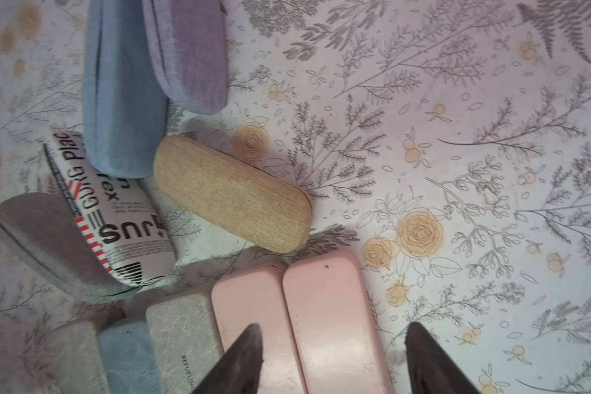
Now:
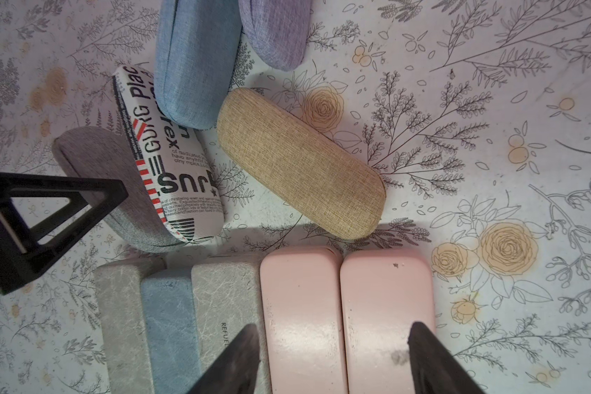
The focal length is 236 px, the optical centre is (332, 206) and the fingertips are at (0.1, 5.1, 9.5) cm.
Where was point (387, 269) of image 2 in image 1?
[320, 271]
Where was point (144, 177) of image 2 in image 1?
[85, 232]
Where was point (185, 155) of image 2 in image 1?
[126, 204]
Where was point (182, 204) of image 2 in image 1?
[126, 251]
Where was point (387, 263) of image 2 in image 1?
[319, 266]
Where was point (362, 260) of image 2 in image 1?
[299, 268]
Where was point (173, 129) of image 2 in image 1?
[112, 183]
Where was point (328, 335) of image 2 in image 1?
[282, 343]
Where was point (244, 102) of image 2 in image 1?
[174, 148]
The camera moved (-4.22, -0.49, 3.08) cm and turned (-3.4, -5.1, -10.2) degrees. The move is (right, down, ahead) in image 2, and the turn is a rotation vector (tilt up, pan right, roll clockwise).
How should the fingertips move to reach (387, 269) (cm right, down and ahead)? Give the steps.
Same point in image 1: (320, 271)
Lens distortion: small
Corrected for the turn = (320, 271) rotated by (3.4, 5.1, 10.2) degrees = (331, 255)
Parallax in x = 331 − 387 = -56 px
Pixels from centre = 331 − 332 = -1 px
Depth = (focal length × move right − pixels from centre × move ahead) ÷ parallax = (236 × (-4.22) − (-1) × 3.08) ÷ (-56) = (-995.92 − (-3.08)) ÷ (-56) = -992.84 ÷ (-56) = 17.7 cm
Right of the camera ≈ 4.1 cm
Down from the camera ≈ 4.4 cm
Offset = (right, down, depth) − fingertips = (4.1, 4.4, 17.7) − (0.1, 5.1, 9.5) = (4.0, -0.7, 8.2) cm
Is that point where the fingertips would close? no
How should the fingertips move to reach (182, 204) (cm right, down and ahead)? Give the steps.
Same point in image 1: (126, 251)
Lens distortion: small
Corrected for the turn = (126, 251) rotated by (3.4, 5.1, 10.2) degrees = (158, 202)
Parallax in x = 158 − 182 = -24 px
Pixels from centre = 158 − 332 = -174 px
Depth = (focal length × move right − pixels from centre × move ahead) ÷ parallax = (236 × (-4.22) − (-174) × 3.08) ÷ (-24) = (-995.92 − (-535.92)) ÷ (-24) = -460 ÷ (-24) = 19.2 cm
Right of the camera = (x − centre x) × depth ÷ focal length = (182 − 332) × 19.2 ÷ 236 = -12.2 cm
Down from the camera = (y − centre y) × depth ÷ focal length = (204 − 206) × 19.2 ÷ 236 = -0.2 cm
Offset = (right, down, depth) − fingertips = (-12.2, -0.2, 19.2) − (0.1, 5.1, 9.5) = (-12.3, -5.3, 9.7) cm
Is that point where the fingertips would close? no
